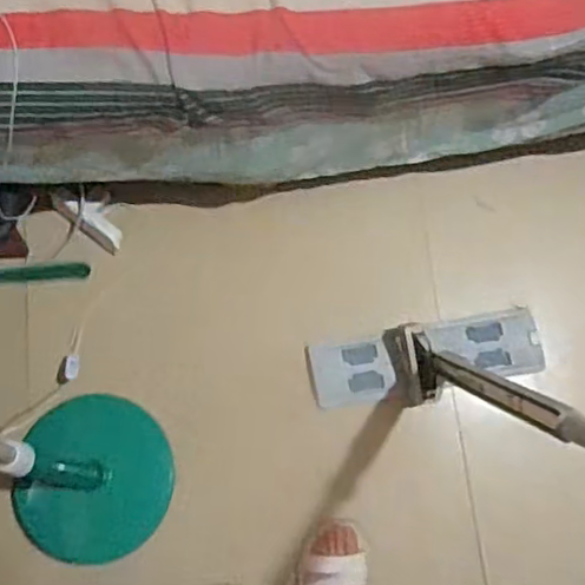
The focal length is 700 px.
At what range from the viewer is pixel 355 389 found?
134.7cm

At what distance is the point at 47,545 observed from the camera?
1346 mm

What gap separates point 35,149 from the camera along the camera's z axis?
1078 millimetres

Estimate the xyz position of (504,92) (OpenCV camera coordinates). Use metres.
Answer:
(0.335, -0.328, 1.170)

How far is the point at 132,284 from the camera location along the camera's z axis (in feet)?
4.606

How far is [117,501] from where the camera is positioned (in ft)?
4.409

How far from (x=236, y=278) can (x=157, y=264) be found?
165 mm

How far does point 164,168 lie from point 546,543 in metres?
0.905

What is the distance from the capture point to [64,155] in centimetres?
113.6

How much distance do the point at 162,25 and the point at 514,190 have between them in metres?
0.815

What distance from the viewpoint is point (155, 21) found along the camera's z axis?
0.976m

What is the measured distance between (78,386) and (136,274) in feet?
0.819

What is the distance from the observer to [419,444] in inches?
53.64

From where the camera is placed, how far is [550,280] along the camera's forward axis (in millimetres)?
1586

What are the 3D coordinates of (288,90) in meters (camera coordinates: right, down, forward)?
(-0.010, -0.308, 1.050)

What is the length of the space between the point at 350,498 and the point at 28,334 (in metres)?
0.687

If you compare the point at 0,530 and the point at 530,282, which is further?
the point at 530,282

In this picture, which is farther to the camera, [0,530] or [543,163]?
[543,163]

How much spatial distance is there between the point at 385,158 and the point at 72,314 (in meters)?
0.675

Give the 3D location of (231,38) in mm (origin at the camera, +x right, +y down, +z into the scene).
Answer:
(-90, -367, 981)

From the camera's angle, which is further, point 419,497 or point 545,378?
point 545,378
